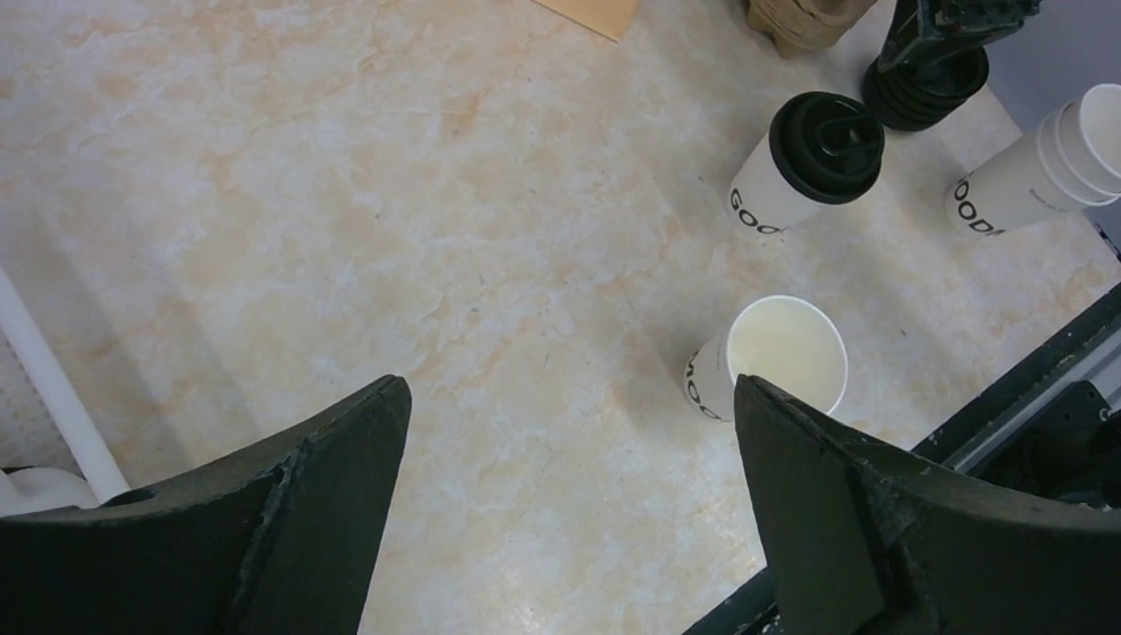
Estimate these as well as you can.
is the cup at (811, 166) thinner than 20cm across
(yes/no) Yes.
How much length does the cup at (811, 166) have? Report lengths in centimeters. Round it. 12
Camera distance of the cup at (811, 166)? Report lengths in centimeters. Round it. 40
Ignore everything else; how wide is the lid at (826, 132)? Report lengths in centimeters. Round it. 8
